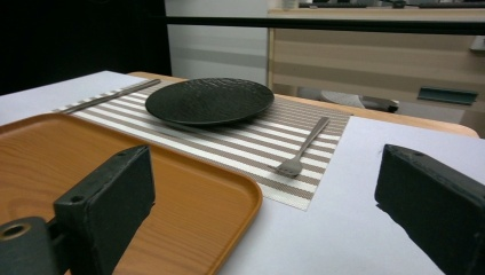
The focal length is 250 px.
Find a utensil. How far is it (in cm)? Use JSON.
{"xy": [289, 169], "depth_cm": 26.8}
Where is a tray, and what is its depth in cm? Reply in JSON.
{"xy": [54, 146], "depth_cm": 31.2}
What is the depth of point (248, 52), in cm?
152.7
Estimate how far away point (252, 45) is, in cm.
149.7
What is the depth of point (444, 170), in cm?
7.2
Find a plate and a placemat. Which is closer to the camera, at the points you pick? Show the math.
Plate: at (204, 101), depth ≈ 42.7 cm
Placemat: at (248, 146), depth ≈ 31.5 cm
Depths: 31.5 < 42.7
Closer: placemat
